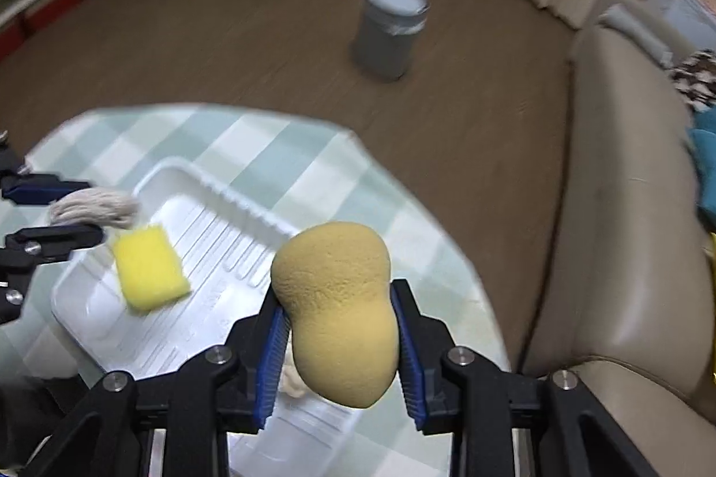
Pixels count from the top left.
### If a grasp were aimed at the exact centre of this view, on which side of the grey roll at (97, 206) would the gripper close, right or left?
Right.

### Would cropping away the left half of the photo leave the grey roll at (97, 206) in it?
No.

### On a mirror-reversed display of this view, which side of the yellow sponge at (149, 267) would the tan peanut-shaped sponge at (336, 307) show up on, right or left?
Left.

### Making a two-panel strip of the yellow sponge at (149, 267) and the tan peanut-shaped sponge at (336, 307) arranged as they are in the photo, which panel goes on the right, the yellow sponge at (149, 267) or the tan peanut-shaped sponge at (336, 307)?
The tan peanut-shaped sponge.

